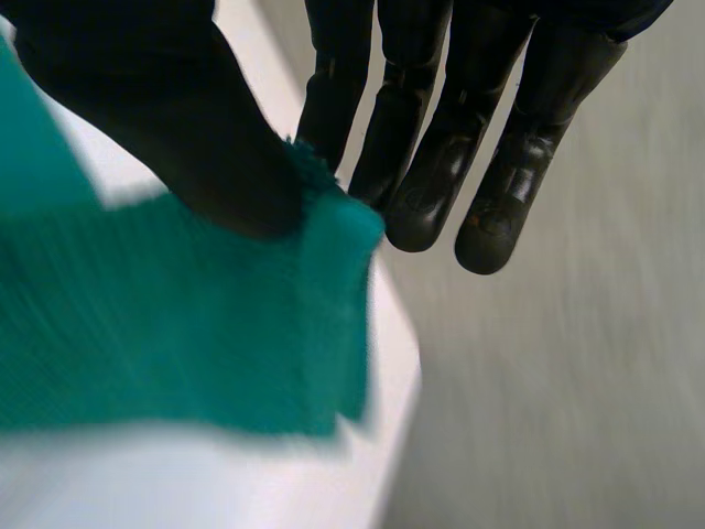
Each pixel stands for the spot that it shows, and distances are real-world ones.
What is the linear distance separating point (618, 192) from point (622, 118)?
8.9 cm

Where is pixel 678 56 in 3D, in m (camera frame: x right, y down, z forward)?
(0.347, -0.215, 0.454)

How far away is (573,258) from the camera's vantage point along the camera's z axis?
1.917 feet

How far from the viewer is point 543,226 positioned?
0.58 m

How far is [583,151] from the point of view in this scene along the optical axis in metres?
0.52

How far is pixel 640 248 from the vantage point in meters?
0.55

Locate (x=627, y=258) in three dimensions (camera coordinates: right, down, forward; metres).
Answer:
(0.362, -0.003, 0.560)

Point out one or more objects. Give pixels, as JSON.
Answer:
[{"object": "towel", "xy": [166, 320]}]

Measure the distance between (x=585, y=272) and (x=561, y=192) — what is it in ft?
0.40

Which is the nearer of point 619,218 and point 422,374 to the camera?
point 619,218

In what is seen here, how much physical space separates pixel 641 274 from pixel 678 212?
0.290ft

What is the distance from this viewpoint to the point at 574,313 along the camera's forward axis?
61.0 cm

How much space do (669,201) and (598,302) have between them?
0.16 meters

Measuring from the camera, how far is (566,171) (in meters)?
0.54

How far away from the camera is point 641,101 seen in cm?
48.1

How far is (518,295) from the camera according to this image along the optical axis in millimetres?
629
